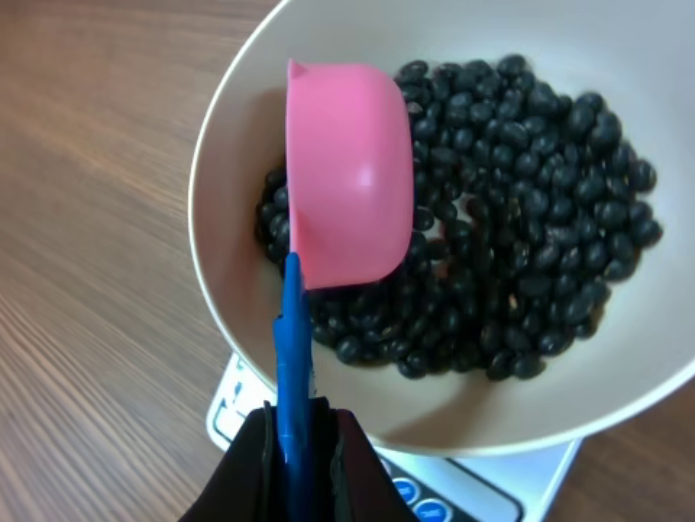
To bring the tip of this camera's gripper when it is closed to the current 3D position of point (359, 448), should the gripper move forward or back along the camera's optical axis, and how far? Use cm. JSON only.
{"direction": "back", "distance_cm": 2.0}

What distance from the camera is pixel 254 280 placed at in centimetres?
17.6

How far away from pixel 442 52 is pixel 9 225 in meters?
0.360

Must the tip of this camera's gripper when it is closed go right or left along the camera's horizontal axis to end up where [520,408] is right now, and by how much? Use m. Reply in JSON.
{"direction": "right", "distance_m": 0.059}

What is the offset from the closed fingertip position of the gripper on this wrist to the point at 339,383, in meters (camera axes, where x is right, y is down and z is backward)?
(0.006, 0.006, -0.063)

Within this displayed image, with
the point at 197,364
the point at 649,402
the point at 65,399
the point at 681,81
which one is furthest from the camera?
the point at 65,399

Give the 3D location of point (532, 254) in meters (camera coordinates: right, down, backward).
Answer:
(0.064, -0.002, -0.169)

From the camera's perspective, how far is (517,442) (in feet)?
0.376

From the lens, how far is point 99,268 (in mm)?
312

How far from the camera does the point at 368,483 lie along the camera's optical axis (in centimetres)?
6.5

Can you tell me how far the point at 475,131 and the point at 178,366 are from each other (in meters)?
0.207

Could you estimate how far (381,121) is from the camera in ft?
0.418

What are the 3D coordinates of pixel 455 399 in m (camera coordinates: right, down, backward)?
(0.035, 0.046, -0.160)

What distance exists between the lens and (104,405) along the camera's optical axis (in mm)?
287

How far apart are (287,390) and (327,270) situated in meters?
0.055

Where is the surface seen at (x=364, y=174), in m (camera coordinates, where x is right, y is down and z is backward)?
(0.004, -0.023, -0.125)

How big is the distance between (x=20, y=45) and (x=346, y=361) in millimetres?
451

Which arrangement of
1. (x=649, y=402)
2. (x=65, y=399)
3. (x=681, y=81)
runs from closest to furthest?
1. (x=649, y=402)
2. (x=681, y=81)
3. (x=65, y=399)

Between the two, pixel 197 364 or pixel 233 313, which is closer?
pixel 233 313

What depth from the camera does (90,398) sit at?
11.50 inches

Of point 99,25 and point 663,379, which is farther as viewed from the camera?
point 99,25

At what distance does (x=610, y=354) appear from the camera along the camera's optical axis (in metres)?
0.142

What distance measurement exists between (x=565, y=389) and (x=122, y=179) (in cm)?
30.3

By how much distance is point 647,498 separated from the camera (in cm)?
18.8

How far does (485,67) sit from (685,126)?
0.241 feet

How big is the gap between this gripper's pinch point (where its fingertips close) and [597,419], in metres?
0.067
